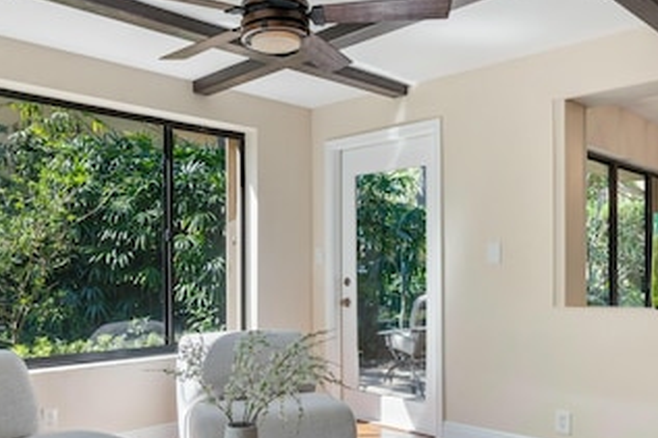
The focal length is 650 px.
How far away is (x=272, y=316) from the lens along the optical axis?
16.0 ft

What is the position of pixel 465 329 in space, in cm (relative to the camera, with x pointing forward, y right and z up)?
(428, 91, -74)

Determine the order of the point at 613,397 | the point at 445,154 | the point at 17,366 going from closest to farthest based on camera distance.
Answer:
the point at 17,366 < the point at 613,397 < the point at 445,154

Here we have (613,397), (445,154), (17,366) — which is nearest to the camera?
(17,366)

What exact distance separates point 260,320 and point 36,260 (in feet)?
5.41

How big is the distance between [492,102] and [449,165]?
1.61ft

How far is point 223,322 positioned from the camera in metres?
4.78

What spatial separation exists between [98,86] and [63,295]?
1.32m

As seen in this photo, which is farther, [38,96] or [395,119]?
[395,119]

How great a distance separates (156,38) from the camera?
3.74 m

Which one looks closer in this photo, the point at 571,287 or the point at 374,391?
the point at 571,287

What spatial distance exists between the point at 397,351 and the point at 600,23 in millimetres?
2515

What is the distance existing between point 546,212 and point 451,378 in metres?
1.27

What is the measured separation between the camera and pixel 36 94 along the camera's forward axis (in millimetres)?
3909

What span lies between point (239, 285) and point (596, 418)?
2584 mm

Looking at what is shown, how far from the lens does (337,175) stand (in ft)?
17.1

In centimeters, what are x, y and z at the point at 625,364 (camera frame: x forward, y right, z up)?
(358, 164, -81)

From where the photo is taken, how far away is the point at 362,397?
494 centimetres

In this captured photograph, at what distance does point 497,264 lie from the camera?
4158 millimetres

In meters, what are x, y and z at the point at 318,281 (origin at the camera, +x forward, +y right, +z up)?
(5.17, -0.09, -0.51)

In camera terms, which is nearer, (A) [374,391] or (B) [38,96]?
(B) [38,96]

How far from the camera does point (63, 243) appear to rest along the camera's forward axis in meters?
3.94

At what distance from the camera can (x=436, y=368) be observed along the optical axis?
4.40 metres
